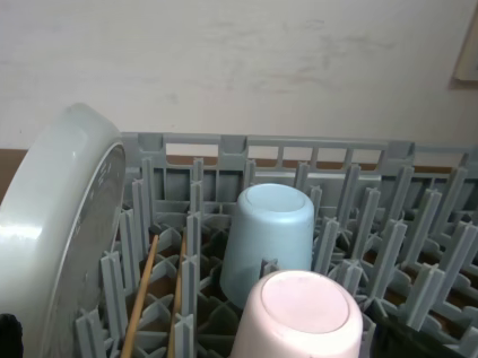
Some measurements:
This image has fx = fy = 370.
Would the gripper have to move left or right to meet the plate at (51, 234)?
Left

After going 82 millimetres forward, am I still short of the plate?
No

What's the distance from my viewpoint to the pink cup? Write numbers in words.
One hundred seventy-one millimetres

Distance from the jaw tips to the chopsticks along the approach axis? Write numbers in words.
One hundred sixty-one millimetres

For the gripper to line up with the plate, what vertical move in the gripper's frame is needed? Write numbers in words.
Eight millimetres up

